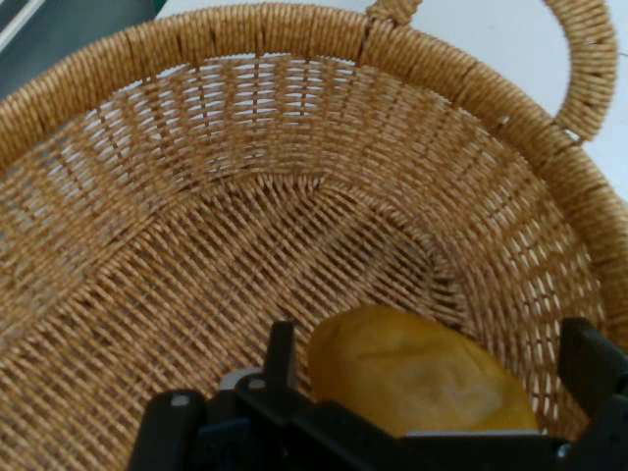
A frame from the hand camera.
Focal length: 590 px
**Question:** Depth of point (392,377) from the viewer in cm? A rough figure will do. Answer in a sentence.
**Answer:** The camera sees point (392,377) at a depth of 20 cm.

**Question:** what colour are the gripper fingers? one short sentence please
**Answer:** the gripper fingers are black.

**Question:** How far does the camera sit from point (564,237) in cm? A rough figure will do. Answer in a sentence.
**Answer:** The photo places point (564,237) at a depth of 25 cm.

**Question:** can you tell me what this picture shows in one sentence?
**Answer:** a black gripper is over a woven basket with a yellowish-brown, bread-like item between its fingers.

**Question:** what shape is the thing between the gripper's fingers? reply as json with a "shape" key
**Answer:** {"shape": "rounded oval"}

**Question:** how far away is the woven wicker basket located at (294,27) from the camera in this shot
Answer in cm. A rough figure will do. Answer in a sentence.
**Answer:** Seen from the camera, the woven wicker basket located at (294,27) lies at a depth of 26 cm.

